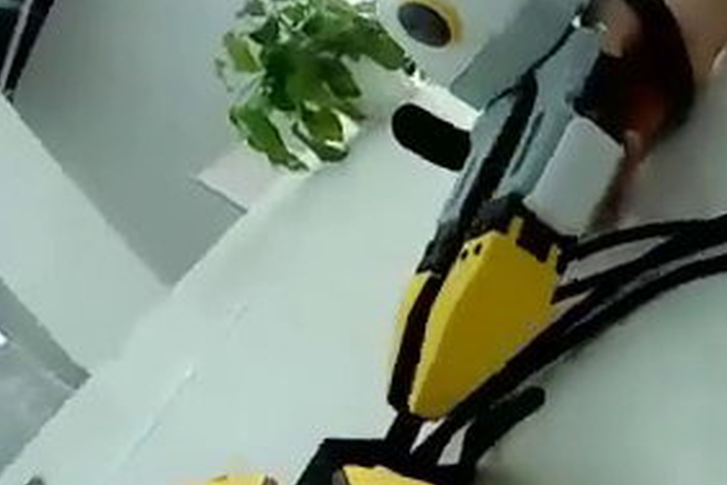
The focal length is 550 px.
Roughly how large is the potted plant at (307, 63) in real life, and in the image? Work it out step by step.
Real size ~ 30.4 cm
Edges: (245, 140), (356, 4)
Size in the image = sqrt((356 - 245)**2 + (140 - 4)**2) = 176 px
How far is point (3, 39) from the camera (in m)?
3.307
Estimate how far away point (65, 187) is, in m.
2.860
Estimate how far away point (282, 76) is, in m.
0.905
